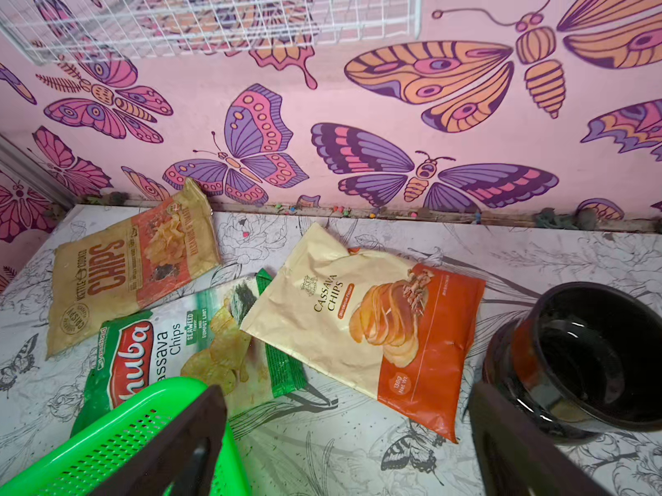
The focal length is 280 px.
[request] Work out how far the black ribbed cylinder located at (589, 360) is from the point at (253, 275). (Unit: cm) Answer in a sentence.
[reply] The distance of the black ribbed cylinder located at (589, 360) from the point at (253, 275) is about 43.5 cm.
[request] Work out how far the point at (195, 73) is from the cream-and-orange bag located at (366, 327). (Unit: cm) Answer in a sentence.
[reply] The distance of the point at (195, 73) from the cream-and-orange bag located at (366, 327) is about 39.8 cm.
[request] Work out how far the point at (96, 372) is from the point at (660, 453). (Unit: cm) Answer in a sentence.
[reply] The distance of the point at (96, 372) from the point at (660, 453) is about 69.6 cm.
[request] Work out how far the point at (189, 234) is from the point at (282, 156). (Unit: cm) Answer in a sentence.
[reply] The distance of the point at (189, 234) from the point at (282, 156) is about 22.1 cm.
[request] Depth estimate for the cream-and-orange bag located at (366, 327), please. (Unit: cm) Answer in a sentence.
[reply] The image puts the cream-and-orange bag located at (366, 327) at a depth of 38.1 cm.
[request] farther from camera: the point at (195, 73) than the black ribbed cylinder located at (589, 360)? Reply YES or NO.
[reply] YES
